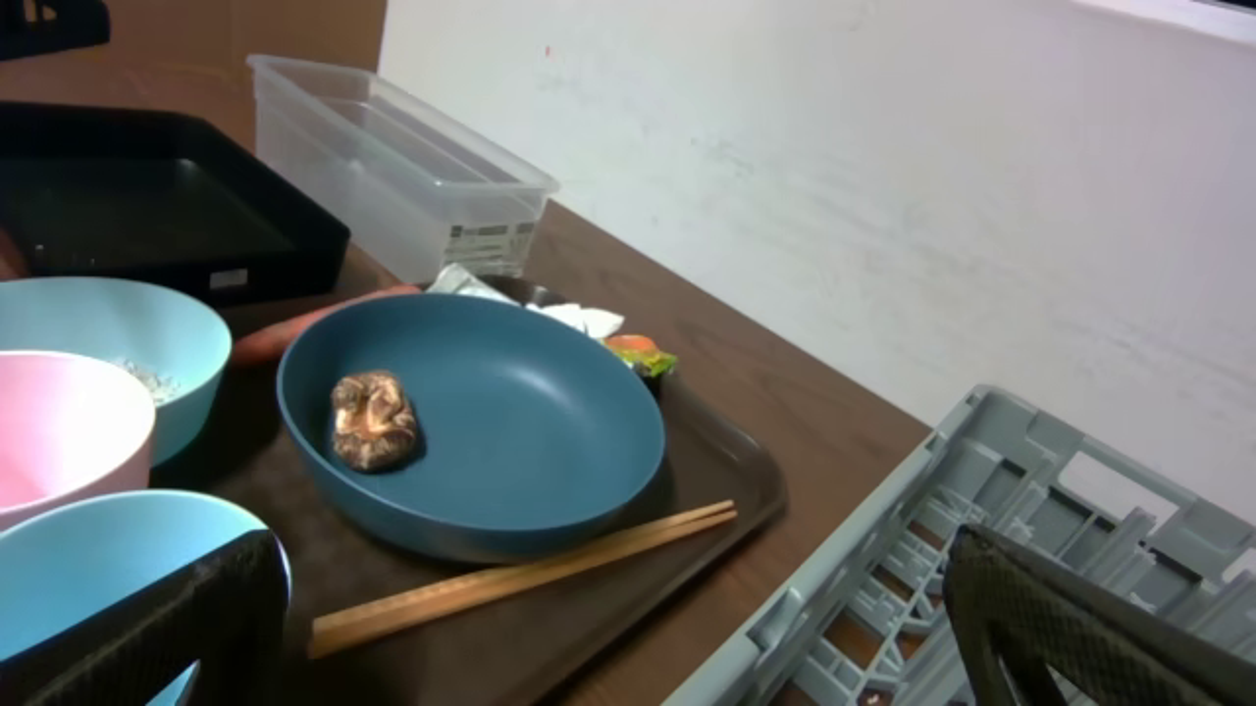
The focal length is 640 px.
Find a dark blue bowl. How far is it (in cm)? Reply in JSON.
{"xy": [538, 410], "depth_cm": 40.8}
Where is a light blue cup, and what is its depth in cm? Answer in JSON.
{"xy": [110, 320], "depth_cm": 32.4}
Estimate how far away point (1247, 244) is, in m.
0.44
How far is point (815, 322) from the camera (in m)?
0.64
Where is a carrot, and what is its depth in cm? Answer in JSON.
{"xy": [260, 350], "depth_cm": 36.6}
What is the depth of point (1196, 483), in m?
0.48
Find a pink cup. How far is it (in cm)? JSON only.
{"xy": [75, 404], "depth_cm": 22.1}
